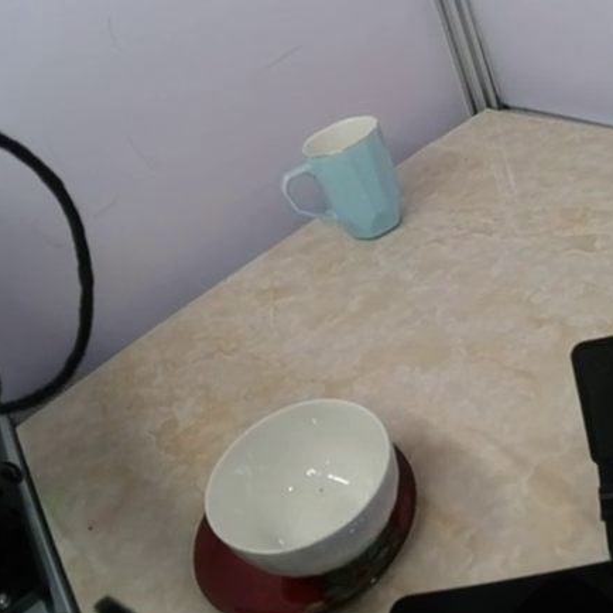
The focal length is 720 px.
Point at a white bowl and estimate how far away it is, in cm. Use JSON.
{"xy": [301, 490], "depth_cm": 46.7}
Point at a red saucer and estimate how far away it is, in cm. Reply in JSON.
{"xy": [254, 596], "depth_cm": 42.8}
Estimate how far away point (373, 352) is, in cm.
60.7
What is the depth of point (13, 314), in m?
0.722
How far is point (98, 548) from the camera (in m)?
0.530
